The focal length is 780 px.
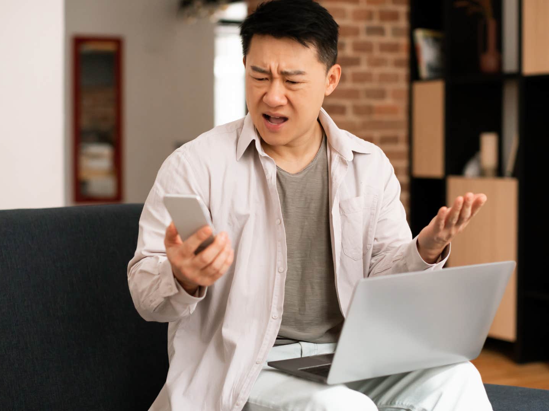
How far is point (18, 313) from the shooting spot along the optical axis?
174 centimetres

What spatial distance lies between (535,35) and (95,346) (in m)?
2.71

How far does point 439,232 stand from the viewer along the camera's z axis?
62.0 inches

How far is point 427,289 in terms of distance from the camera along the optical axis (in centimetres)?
143

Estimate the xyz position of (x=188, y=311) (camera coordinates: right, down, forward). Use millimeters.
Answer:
(-172, 212, 1555)

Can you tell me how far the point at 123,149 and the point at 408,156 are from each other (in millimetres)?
3219

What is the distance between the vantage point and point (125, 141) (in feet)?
22.7

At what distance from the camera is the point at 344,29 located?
4180mm

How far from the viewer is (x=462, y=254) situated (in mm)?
4110

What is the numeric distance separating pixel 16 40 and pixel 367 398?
4.67 ft

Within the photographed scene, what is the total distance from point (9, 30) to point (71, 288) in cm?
82

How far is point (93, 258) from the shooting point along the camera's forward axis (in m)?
1.87

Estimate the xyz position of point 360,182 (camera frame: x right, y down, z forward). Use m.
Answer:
(0.20, -0.06, 1.84)

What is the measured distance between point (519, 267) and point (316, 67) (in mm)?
2480

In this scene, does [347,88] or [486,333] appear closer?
[486,333]

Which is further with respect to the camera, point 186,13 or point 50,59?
point 186,13

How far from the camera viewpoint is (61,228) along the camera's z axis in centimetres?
184

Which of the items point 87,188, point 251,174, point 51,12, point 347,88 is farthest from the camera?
point 87,188

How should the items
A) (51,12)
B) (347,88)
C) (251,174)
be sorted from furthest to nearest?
(347,88) > (51,12) > (251,174)

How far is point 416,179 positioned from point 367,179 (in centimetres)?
271

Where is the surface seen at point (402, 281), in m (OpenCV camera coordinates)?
(0.23, 0.14, 1.38)

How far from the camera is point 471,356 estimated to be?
5.33ft

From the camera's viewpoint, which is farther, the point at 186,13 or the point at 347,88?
the point at 186,13
